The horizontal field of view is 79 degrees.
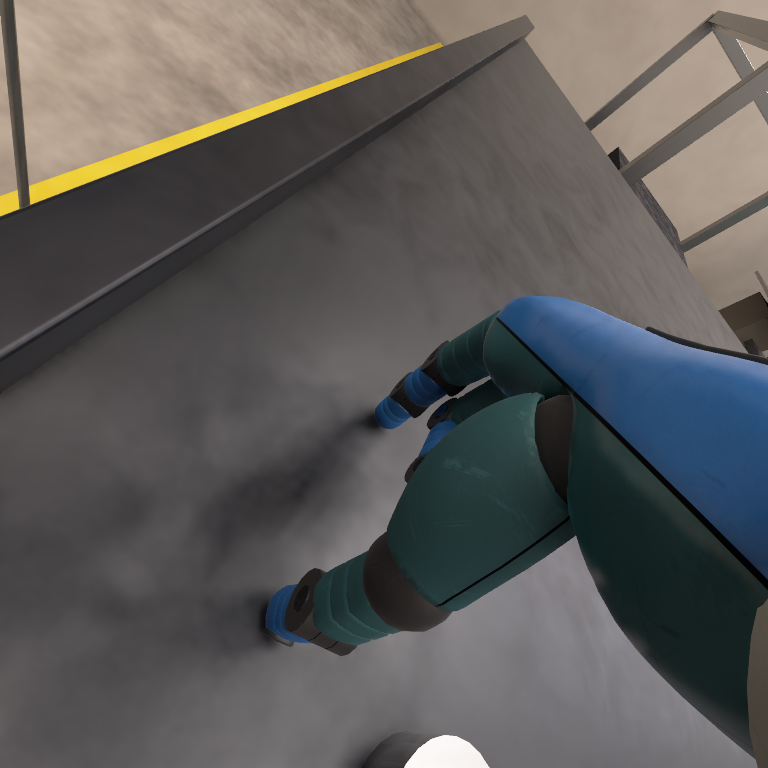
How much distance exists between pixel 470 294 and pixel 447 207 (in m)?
0.083

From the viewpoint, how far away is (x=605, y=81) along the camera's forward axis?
11.179 feet

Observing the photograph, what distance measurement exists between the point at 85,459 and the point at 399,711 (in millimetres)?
131

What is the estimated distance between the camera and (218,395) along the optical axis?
0.539 ft

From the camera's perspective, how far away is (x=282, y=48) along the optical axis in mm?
2001

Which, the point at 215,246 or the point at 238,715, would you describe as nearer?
the point at 238,715

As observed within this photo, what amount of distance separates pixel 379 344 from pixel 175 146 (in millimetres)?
1443

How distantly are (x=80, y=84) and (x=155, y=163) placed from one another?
1.489m

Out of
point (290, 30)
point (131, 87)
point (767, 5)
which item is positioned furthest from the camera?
point (767, 5)

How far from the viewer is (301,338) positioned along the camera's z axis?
0.202m

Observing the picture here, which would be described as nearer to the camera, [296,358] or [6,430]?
[6,430]

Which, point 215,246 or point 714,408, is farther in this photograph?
point 215,246

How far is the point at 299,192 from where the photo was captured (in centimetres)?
24.4

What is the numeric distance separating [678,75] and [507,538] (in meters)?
4.367

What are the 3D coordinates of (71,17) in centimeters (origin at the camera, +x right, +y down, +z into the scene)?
(-88.5, -103.8, 130.9)

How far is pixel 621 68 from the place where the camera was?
10.931ft

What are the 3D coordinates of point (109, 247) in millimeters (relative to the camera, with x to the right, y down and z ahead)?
(-79, -39, 133)

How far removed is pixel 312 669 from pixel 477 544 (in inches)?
3.74

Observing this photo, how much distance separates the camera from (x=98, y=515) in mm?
126

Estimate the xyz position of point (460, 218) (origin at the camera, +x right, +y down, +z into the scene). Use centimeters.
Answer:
(6.0, -13.0, 36.4)

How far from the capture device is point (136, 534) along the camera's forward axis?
0.130m

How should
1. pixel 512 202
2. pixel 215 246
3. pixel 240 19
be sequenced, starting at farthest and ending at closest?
pixel 240 19 → pixel 512 202 → pixel 215 246

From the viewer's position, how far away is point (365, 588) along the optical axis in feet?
0.333
